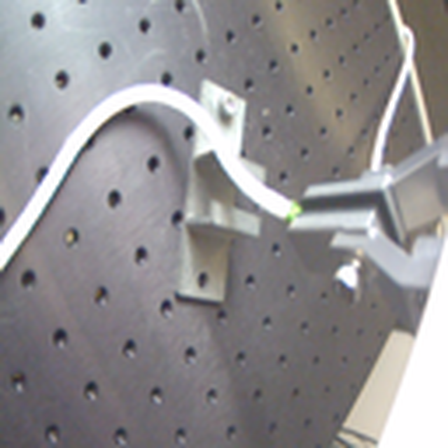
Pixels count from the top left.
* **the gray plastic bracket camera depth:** 6.6 in
